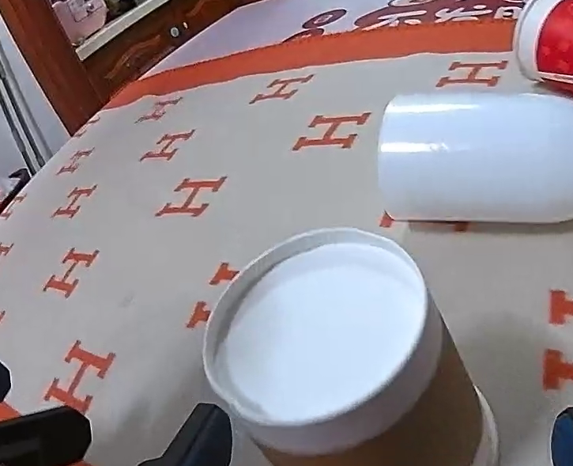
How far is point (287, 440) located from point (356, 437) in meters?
0.01

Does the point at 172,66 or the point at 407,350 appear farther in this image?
the point at 172,66

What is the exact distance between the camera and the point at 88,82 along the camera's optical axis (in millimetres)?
1325

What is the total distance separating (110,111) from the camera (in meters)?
0.64

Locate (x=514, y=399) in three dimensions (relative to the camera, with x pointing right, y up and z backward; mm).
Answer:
(80, -59, -151)

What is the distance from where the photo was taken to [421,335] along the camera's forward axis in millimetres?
92

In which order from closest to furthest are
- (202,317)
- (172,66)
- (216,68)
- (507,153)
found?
(507,153), (202,317), (216,68), (172,66)

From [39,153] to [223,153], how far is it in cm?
129.6

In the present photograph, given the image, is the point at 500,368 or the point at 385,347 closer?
the point at 385,347

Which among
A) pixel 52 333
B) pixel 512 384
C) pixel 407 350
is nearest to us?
pixel 407 350

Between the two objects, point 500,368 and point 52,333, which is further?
point 52,333

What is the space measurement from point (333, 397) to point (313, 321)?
0.02m

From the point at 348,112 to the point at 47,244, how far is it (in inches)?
11.35

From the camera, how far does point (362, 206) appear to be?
0.872ft

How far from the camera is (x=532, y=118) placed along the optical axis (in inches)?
7.20

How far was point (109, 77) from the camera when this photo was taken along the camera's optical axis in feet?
4.84

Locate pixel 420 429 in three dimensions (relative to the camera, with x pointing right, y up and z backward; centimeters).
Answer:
(2.9, -4.4, -9.9)

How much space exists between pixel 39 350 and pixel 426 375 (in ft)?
0.95

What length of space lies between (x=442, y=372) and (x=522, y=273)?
4.43 inches

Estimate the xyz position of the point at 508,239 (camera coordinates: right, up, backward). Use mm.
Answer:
(101, -2, -207)

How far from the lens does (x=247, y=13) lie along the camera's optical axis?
0.79 metres

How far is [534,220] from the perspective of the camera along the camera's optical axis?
19.2cm

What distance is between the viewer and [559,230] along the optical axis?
7.80 inches
